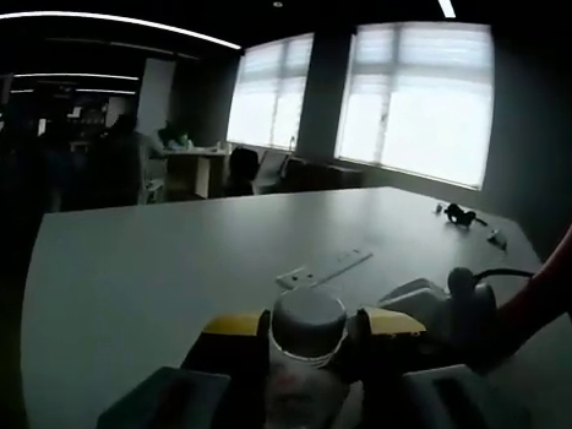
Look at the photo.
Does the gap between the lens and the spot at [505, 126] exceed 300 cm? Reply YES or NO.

NO.

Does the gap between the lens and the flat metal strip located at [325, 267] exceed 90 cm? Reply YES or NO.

NO.

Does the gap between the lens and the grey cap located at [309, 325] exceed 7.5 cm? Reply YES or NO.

YES.

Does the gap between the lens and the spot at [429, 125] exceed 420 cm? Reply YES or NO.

NO.

